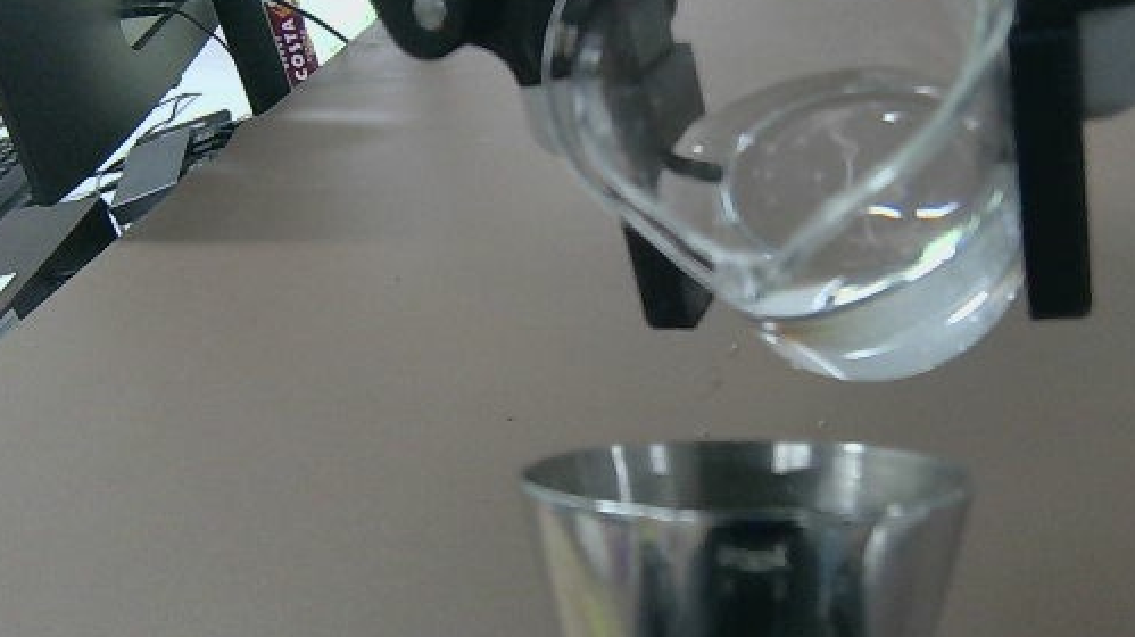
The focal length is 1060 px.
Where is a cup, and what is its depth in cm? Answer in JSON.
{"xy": [779, 69], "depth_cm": 14.1}
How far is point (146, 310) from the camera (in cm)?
64.4
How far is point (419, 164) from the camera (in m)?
0.784
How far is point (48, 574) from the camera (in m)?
0.450
